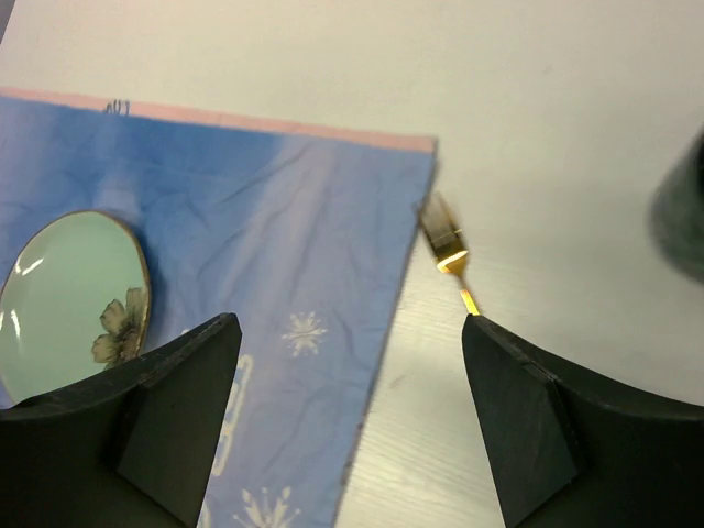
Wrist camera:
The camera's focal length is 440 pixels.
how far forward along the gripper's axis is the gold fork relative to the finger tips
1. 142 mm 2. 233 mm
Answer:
1
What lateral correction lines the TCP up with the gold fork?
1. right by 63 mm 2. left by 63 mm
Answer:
1
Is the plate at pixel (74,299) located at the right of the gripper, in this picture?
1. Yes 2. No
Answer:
2
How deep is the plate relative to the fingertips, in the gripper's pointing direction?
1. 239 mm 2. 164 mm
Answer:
2
